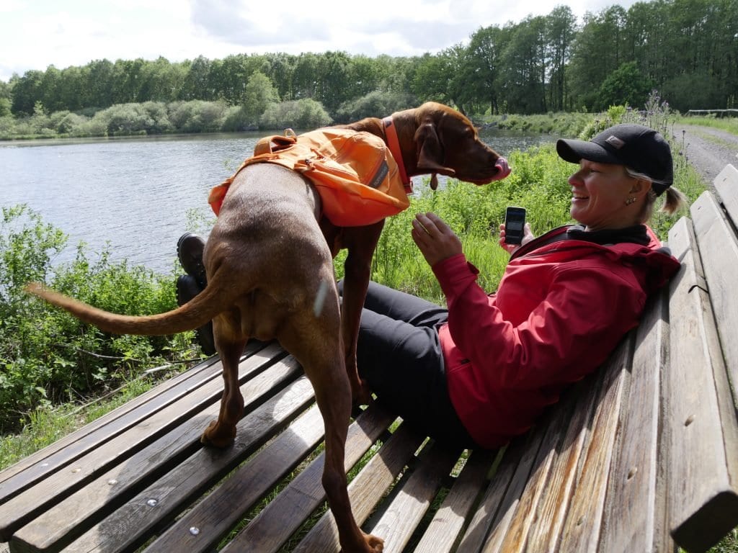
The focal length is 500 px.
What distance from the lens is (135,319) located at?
5.44 feet

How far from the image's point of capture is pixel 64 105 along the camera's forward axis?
172 feet

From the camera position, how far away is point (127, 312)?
16.5ft

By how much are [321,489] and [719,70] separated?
67067 mm

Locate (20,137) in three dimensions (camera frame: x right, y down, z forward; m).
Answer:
(-25.26, -10.06, 35.91)

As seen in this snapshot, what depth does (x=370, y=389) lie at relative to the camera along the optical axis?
2871 millimetres

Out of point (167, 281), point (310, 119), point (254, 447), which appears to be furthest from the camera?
point (310, 119)

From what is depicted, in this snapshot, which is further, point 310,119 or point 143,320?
point 310,119

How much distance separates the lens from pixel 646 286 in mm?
2051

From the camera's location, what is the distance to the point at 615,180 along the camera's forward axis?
214cm

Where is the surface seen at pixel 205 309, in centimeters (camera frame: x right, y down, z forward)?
(-55, 11, 166)

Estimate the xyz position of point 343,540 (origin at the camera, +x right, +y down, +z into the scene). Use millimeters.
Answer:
(-95, 979, 1837)

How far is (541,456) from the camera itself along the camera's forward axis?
5.43 feet

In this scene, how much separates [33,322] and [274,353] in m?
2.83

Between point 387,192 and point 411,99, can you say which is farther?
point 411,99

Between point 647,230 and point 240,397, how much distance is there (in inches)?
79.5

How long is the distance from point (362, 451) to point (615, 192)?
168 cm

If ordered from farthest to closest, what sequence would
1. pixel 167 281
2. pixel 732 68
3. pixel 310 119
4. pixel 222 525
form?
pixel 732 68, pixel 310 119, pixel 167 281, pixel 222 525

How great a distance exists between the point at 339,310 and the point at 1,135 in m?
44.1

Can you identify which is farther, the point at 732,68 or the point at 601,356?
the point at 732,68

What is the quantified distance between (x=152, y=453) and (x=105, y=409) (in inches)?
61.9

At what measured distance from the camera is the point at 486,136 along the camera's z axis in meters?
32.9

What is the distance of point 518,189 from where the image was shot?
30.1 feet
